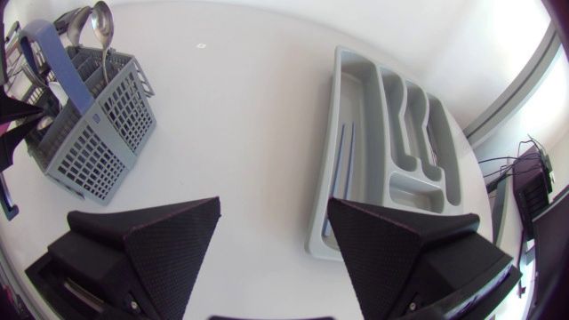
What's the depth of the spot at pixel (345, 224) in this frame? It's about 8.4 cm away.
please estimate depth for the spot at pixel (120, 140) 17.4 cm.
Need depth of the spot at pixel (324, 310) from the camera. The spot at pixel (324, 310) sits about 17.4 cm away.
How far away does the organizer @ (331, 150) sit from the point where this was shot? I'd estimate 22.8 cm.
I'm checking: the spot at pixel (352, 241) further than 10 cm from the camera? no
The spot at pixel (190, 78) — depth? Depth: 30.8 cm.
